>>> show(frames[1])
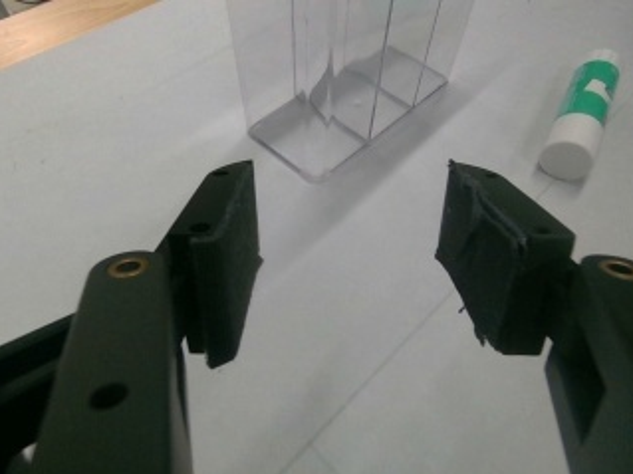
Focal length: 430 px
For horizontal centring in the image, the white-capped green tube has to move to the left.
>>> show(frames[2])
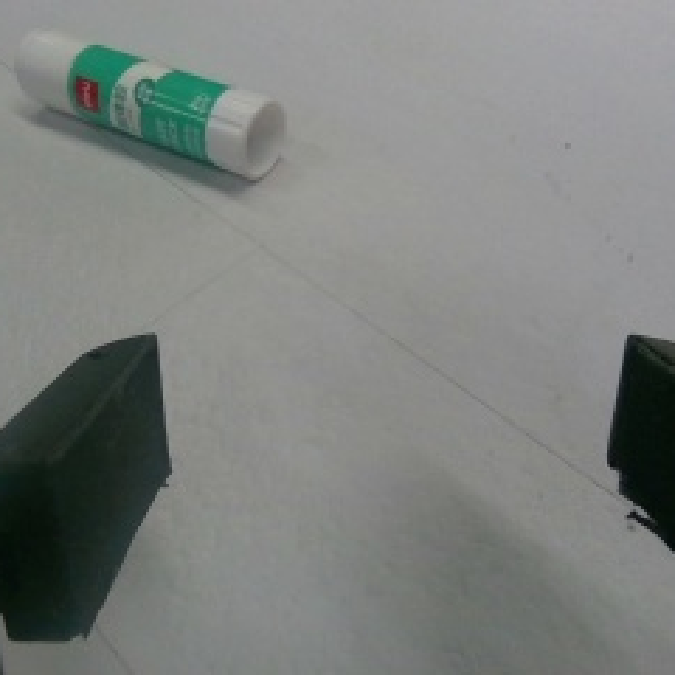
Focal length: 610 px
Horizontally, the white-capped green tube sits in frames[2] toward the left.
